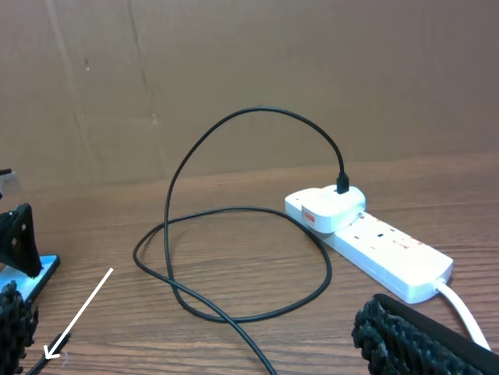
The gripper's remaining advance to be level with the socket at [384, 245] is 21.7 cm.
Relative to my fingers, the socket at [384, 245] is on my right.
